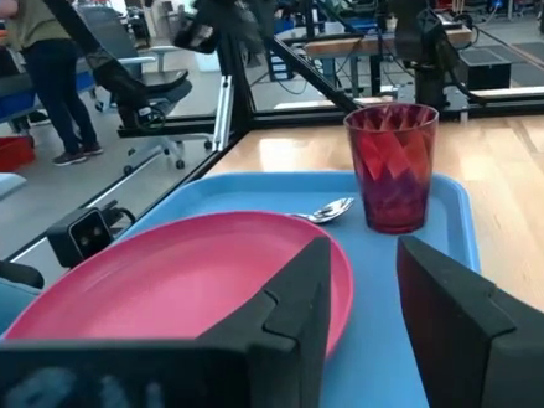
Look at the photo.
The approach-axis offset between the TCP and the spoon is thirty-one centimetres.
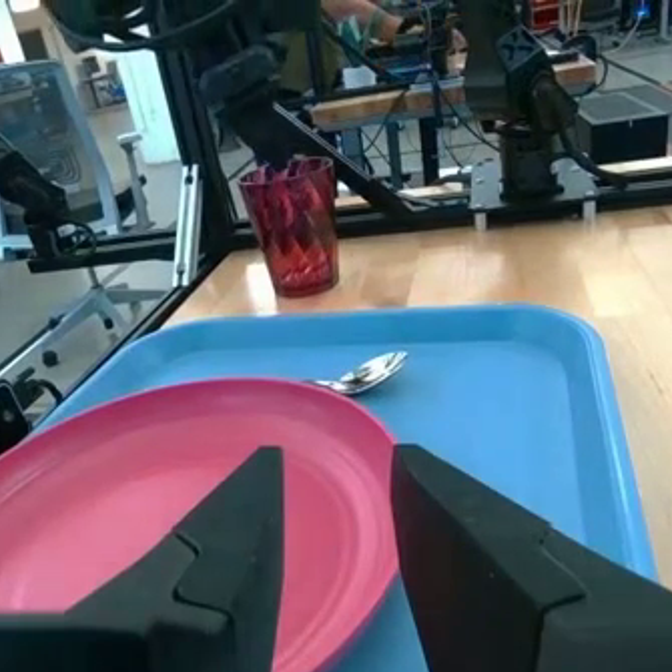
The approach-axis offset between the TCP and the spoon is thirty-one centimetres.
